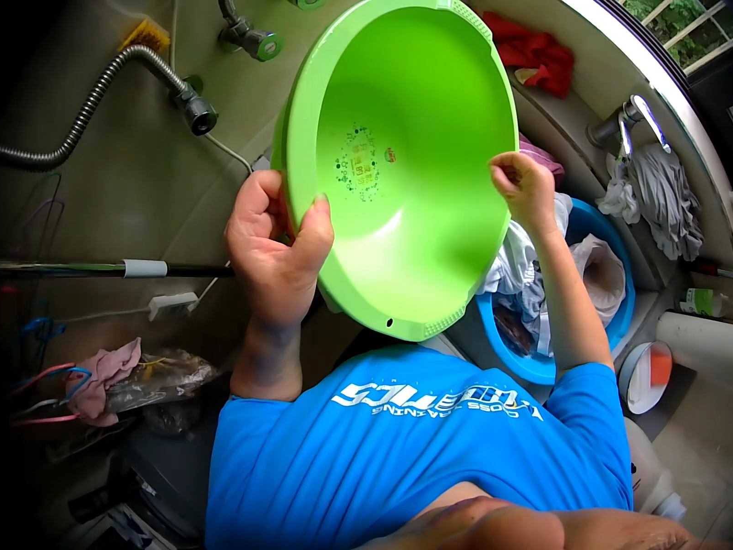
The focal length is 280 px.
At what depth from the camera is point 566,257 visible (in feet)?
0.903

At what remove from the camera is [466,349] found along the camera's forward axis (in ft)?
2.095

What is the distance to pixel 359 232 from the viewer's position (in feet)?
1.436

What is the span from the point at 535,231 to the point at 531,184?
0.056 m

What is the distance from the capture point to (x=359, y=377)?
0.919ft

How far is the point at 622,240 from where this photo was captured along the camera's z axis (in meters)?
0.414

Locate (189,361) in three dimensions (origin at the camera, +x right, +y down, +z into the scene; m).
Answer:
(-0.478, 0.222, 0.618)

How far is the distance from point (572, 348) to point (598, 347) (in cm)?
3.6

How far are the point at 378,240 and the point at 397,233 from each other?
1.18 inches

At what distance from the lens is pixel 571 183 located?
48.0 centimetres

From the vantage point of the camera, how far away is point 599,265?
505 mm

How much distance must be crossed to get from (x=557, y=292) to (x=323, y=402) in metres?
0.293

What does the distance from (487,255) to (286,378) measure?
0.316 metres

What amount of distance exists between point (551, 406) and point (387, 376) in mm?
205

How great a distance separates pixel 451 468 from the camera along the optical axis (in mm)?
155

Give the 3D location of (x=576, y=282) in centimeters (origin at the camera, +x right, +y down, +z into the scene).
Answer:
(25.3, 0.7, 27.2)

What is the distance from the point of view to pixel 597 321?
25.9 centimetres

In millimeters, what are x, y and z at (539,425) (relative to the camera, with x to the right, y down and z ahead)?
(161, 143, 202)
